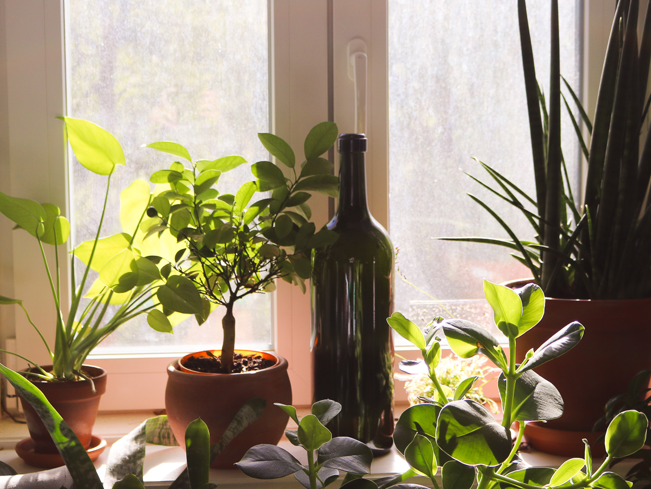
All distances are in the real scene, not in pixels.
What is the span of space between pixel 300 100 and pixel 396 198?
0.79ft

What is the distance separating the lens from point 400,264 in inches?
49.2

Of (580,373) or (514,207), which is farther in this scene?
(514,207)

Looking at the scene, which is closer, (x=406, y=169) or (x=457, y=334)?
(x=457, y=334)

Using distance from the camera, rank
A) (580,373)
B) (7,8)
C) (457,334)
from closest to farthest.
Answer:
(457,334) < (580,373) < (7,8)

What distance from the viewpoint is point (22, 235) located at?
117 centimetres

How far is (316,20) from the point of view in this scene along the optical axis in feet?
3.89

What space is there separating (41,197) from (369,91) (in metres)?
0.58

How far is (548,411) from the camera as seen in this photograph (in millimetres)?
548

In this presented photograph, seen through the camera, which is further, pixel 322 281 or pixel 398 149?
pixel 398 149

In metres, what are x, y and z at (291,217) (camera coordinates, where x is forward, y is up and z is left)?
(1.02, 0.04, 0.05)

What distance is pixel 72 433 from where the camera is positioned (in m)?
0.77

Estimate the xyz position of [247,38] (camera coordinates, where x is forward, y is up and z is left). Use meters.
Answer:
(1.20, 0.35, 0.13)

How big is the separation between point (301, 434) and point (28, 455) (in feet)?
1.74

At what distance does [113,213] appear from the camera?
1.21 meters

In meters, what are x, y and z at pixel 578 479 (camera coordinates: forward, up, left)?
(0.57, -0.20, -0.21)

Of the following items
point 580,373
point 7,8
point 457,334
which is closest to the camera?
point 457,334

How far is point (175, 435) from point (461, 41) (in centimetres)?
82

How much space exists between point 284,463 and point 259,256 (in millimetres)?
355

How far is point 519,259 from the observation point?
106 cm

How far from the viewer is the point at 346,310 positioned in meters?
1.01

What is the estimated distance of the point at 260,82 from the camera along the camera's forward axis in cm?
121

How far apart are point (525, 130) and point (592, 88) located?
0.14m
